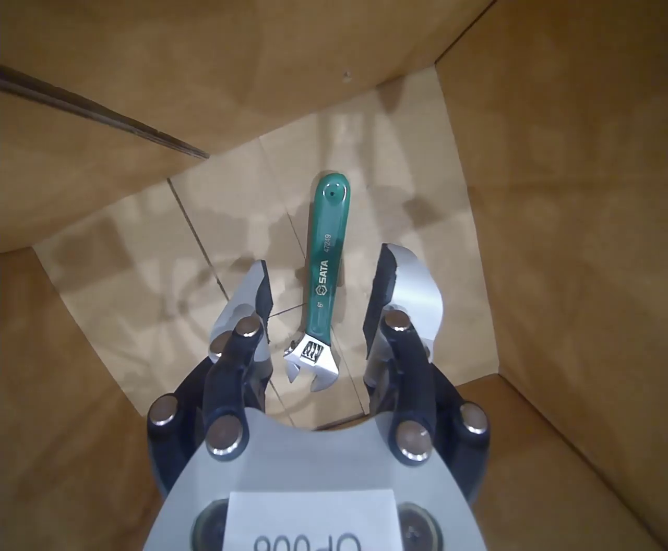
The estimated depth of the spot at pixel column 383, row 483 from the camera is 7.0 centimetres.
Measured from the camera, the spot at pixel column 402, row 480 is 7.1 centimetres away.
A string stretched from the spot at pixel column 378, row 455 to the spot at pixel column 402, row 480 would measure 0.9 centimetres.
The segment joining the spot at pixel column 207, row 459 and the spot at pixel column 431, row 476 has a length of 6.9 centimetres.
The camera is separated from the spot at pixel column 431, row 476 by 7.2 centimetres.
Measured from the camera, the spot at pixel column 207, row 459 is 7.3 centimetres away.
